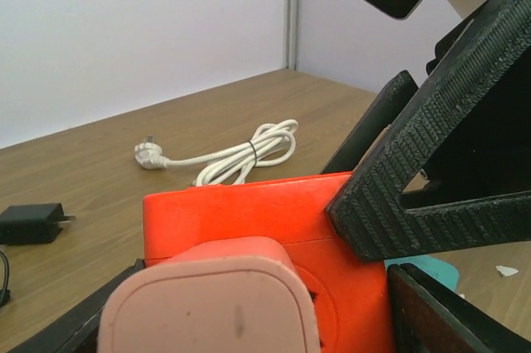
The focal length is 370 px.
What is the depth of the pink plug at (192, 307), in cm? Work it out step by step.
Real span ≈ 3.1 cm
Edge pixels: (105, 307), (313, 307)
Apparent span = 313 - 105 = 208 px
Distance from the camera = focal length · real span / apparent span = 370 · 3.1 / 208 = 5.5 cm
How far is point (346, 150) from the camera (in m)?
0.150
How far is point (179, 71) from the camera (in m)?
0.711
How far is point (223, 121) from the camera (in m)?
0.605
